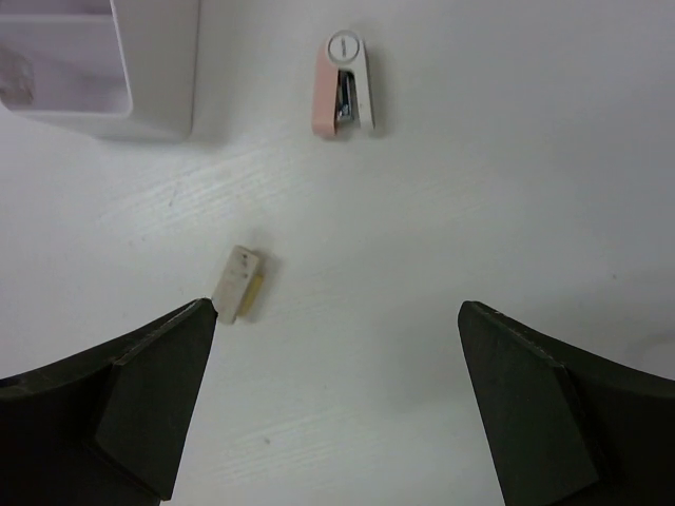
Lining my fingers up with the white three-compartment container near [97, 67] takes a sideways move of 16.7 centimetres to the left.
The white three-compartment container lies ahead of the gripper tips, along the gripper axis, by 20.2 centimetres.
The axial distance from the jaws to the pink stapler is 18.2 centimetres.
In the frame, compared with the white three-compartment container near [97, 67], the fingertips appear lower.
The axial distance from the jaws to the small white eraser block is 9.8 centimetres.
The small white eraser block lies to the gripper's left.
